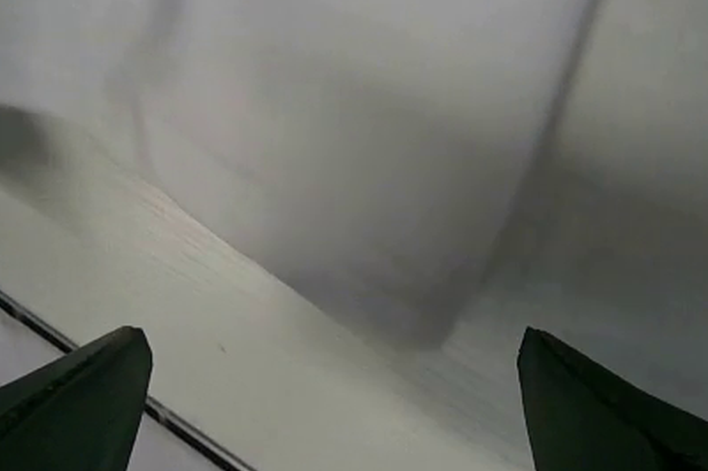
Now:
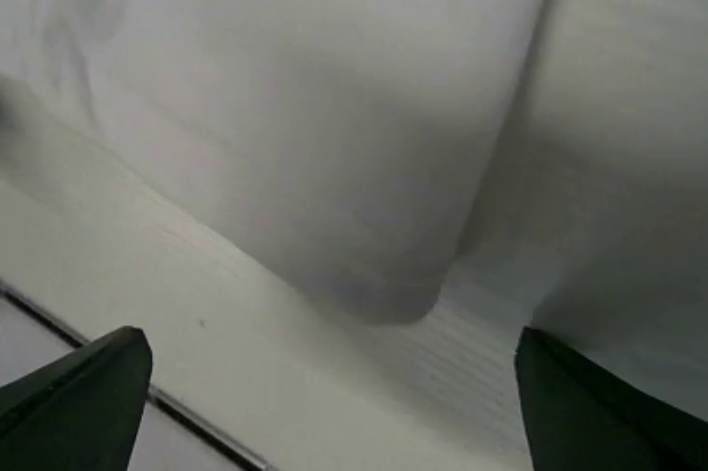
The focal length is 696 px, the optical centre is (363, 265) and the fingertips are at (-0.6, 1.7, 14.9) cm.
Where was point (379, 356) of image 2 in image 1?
[393, 381]
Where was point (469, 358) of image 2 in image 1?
[481, 383]
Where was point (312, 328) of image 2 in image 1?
[329, 353]
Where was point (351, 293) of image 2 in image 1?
[373, 319]
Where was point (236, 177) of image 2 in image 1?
[274, 210]
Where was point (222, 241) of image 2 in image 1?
[253, 268]
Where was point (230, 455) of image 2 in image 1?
out of view
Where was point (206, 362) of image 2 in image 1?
[221, 385]
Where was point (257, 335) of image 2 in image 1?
[276, 359]
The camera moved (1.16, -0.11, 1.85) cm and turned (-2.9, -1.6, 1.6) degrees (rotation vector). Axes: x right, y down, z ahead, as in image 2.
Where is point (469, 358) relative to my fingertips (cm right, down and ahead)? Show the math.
Same point in image 1: (481, 383)
Lens distortion: small
Corrected for the turn = (481, 383) rotated by (2.9, 1.6, -1.6) degrees = (503, 344)
Disparity in x = 503 - 469 = 34 px
Pixels from centre = 503 - 363 = 140 px
Depth = (focal length × move right - pixels from centre × move ahead) / disparity = (696 × 1.16 - 140 × 1.85) / 34 = (807.36 - 259) / 34 = 548.36 / 34 = 16.1 cm
Right of the camera = (x - centre x) × depth / focal length = (469 - 363) × 16.1 / 696 = 2.5 cm
Down from the camera = (y - centre y) × depth / focal length = (358 - 265) × 16.1 / 696 = 2.2 cm
Offset = (right, down, depth) - fingertips = (2.5, 2.2, 16.1) - (-0.6, 1.7, 14.9) = (3.1, 0.5, 1.2) cm
Would the fingertips close on that exact spot? maybe
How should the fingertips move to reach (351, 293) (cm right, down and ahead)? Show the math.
Same point in image 1: (373, 319)
Lens distortion: small
Corrected for the turn = (373, 319) rotated by (2.9, 1.6, -1.6) degrees = (393, 283)
Disparity in x = 393 - 351 = 42 px
Pixels from centre = 393 - 363 = 30 px
Depth = (focal length × move right - pixels from centre × move ahead) / disparity = (696 × 1.16 - 30 × 1.85) / 42 = (807.36 - 55.5) / 42 = 751.86 / 42 = 17.9 cm
Right of the camera = (x - centre x) × depth / focal length = (351 - 363) × 17.9 / 696 = -0.3 cm
Down from the camera = (y - centre y) × depth / focal length = (293 - 265) × 17.9 / 696 = 0.7 cm
Offset = (right, down, depth) - fingertips = (-0.3, 0.7, 17.9) - (-0.6, 1.7, 14.9) = (0.3, -1.0, 3.0) cm
Would the fingertips close on that exact spot? no
